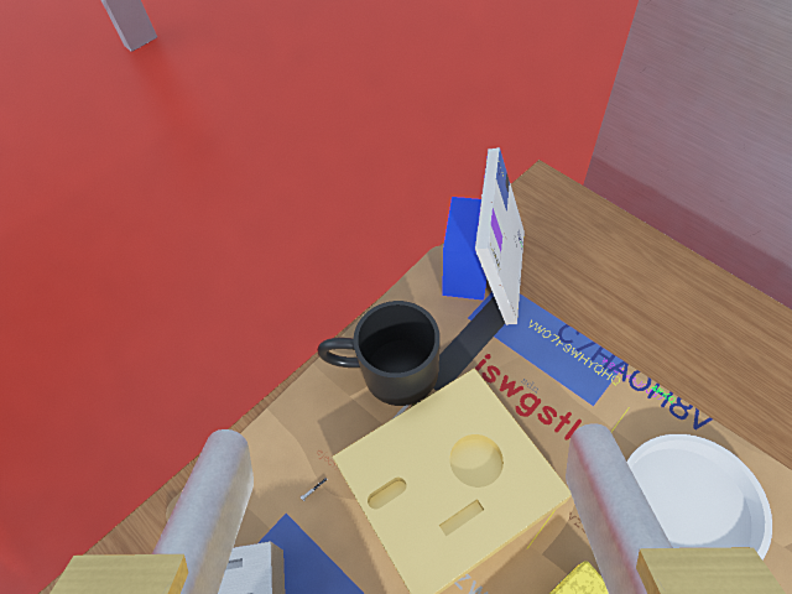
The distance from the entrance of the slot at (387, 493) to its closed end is 1 cm.
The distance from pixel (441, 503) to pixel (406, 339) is 16 cm.
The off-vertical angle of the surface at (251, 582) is 90°.
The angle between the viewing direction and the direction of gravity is 32°.
